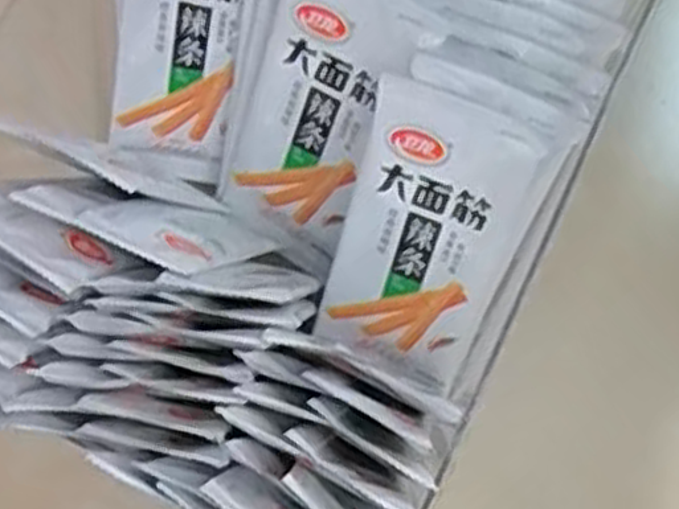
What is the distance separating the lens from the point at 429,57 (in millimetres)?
412

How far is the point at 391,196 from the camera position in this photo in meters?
0.430

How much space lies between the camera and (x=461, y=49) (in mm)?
412

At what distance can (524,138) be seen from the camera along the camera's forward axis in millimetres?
402

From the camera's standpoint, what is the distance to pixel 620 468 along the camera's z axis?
1.673 ft

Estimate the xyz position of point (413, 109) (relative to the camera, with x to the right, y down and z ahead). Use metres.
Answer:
(0.032, -0.063, 0.413)

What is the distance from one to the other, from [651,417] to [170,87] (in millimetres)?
310

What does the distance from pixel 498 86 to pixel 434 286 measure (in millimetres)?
97

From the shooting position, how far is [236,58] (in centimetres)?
47.8

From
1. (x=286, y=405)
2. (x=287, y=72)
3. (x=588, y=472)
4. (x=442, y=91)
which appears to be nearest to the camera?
(x=286, y=405)

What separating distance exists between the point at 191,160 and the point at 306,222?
78mm

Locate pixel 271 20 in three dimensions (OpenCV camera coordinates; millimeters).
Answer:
(-32, -109, 448)

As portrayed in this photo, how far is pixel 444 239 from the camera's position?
0.431 metres

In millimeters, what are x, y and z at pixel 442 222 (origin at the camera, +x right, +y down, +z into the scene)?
(46, -14, 427)

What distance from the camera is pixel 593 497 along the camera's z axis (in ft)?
1.662

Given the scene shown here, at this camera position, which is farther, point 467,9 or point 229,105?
point 229,105

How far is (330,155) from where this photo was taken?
0.464m

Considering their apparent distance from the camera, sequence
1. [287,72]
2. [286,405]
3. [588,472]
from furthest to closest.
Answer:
[588,472]
[287,72]
[286,405]

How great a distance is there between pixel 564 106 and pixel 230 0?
168mm

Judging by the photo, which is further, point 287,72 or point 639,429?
point 639,429

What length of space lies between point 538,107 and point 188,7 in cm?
17.7

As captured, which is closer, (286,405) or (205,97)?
(286,405)

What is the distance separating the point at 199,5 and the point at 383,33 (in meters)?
0.099
